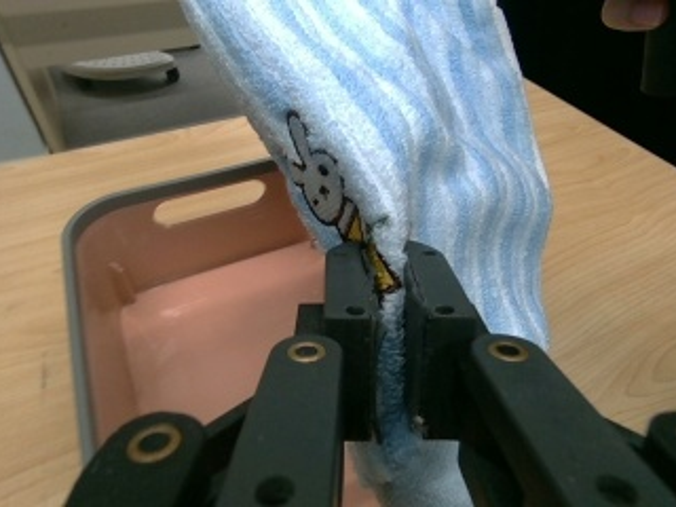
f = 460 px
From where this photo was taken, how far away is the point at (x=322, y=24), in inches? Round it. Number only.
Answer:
5
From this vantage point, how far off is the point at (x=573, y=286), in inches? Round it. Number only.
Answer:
15
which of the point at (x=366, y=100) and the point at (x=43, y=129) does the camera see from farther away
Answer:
point at (x=43, y=129)
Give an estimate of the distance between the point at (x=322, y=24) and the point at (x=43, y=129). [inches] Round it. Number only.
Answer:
58
